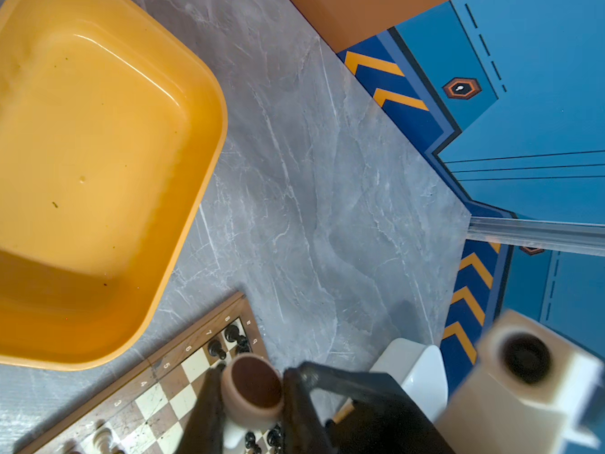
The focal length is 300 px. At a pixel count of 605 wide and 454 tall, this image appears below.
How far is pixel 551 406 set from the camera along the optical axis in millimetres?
152

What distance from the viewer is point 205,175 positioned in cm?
25.1

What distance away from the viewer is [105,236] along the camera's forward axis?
0.254 m

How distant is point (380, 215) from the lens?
1.814 feet

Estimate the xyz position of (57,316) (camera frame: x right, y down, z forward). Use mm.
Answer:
(-207, 71, 230)

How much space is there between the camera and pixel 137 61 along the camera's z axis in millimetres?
248

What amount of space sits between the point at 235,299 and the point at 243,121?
19.5 cm

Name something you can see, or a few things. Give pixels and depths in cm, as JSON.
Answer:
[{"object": "yellow tray", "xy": [220, 125], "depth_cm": 26.1}]

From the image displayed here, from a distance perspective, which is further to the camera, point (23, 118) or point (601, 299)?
point (601, 299)

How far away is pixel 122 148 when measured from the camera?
256 mm

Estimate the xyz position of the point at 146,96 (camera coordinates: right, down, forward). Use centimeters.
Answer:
(-14.9, -11.7, 26.5)

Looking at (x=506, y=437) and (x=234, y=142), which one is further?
(x=234, y=142)

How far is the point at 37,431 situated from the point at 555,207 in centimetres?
87.2

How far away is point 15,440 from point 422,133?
26.19 inches

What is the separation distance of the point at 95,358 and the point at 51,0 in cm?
24.0

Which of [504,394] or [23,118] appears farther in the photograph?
[23,118]

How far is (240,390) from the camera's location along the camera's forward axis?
8.3 centimetres

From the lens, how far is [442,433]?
7.56 inches
